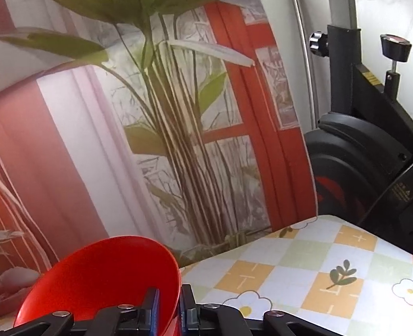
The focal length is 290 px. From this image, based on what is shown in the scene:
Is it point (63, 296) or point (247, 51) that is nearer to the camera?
point (63, 296)

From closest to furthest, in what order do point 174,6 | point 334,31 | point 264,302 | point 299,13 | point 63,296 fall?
point 63,296, point 264,302, point 174,6, point 334,31, point 299,13

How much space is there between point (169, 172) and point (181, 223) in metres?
0.09

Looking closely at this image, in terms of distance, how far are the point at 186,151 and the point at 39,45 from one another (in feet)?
0.96

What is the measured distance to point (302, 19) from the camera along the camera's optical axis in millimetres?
824

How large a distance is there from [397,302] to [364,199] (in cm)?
34.5

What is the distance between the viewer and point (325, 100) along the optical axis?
2.869 feet

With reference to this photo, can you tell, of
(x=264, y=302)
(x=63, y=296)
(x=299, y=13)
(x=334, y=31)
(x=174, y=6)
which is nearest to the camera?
(x=63, y=296)

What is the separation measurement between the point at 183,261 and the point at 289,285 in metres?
0.26

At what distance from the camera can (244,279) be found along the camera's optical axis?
330mm

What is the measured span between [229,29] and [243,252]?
0.35 m

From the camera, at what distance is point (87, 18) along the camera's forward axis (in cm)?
38.9

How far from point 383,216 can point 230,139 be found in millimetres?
314

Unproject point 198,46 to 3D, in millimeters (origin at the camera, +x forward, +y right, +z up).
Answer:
(449, -8, 196)

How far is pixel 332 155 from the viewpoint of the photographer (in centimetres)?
60.3

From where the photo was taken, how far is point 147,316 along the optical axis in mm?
93

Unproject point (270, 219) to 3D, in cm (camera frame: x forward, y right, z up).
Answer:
(54.5, 12.2, -9.4)

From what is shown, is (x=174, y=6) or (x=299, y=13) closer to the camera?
(x=174, y=6)

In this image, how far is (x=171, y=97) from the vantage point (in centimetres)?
45.6

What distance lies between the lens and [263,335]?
3.32 inches

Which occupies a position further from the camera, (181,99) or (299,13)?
(299,13)

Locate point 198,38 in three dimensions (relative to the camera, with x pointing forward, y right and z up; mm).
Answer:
(448, -7, 210)

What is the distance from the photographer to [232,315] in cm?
9.2
